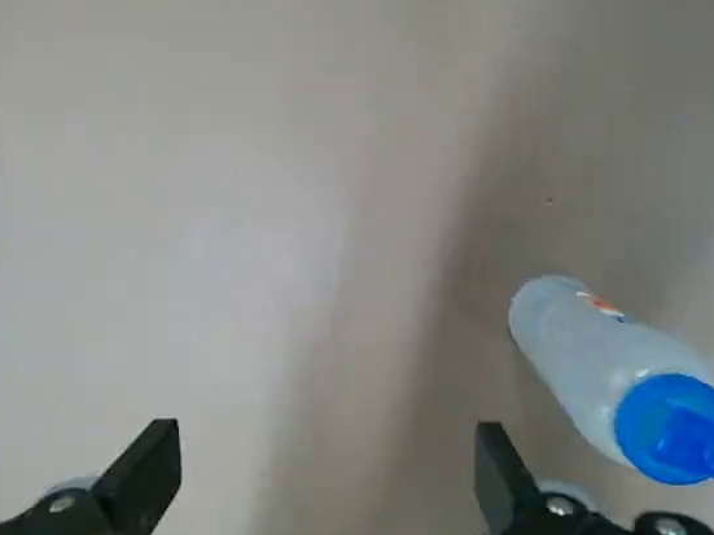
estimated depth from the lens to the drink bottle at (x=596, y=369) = 0.326 metres
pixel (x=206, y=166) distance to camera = 0.512 metres
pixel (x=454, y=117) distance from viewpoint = 0.486 metres
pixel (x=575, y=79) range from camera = 0.472 metres
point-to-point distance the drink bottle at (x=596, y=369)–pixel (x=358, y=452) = 0.310 metres
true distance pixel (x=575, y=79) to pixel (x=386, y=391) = 0.364 metres
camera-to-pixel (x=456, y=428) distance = 0.543 metres
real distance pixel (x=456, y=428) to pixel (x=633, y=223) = 0.277 metres
